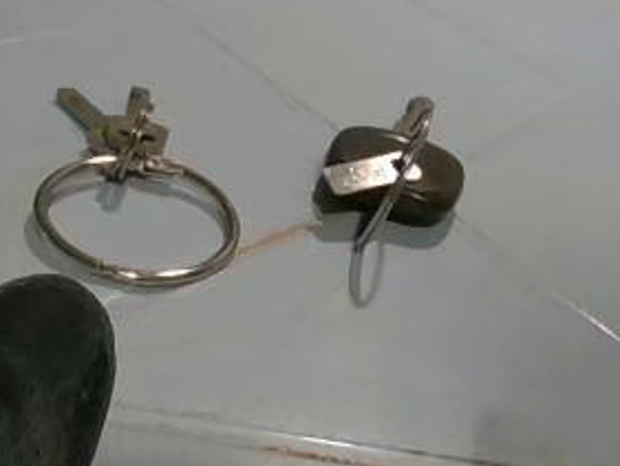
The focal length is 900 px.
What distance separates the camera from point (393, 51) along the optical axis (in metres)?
0.313

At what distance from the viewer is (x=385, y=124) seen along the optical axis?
260mm

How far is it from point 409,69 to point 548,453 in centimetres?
17.5

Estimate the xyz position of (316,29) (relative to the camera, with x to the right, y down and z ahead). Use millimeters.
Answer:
(3, -72, 319)

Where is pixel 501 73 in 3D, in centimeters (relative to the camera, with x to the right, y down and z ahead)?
(6.8, -5.6, 31.7)

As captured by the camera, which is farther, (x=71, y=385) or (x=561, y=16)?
(x=561, y=16)

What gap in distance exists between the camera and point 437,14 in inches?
14.30

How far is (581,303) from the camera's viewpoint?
19.8cm

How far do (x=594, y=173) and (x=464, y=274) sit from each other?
0.081 metres

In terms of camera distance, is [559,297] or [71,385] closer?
[71,385]

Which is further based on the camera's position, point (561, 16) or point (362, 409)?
point (561, 16)

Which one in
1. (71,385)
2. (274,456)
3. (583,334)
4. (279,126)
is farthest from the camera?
(279,126)

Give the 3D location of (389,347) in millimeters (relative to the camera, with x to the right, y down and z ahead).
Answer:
(16, 22, 173)

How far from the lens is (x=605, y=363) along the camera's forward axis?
181 millimetres

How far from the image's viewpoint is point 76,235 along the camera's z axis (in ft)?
0.606

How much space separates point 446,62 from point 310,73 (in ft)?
0.194

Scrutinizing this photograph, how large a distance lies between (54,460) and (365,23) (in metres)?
0.277

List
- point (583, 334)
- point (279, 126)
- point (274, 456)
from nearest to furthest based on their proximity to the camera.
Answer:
1. point (274, 456)
2. point (583, 334)
3. point (279, 126)

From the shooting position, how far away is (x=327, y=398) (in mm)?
157

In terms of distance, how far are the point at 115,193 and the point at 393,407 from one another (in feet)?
0.271

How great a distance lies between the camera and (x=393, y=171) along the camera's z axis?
0.688 ft

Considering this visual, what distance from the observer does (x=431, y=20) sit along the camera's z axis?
1.166ft

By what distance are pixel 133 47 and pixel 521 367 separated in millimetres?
160
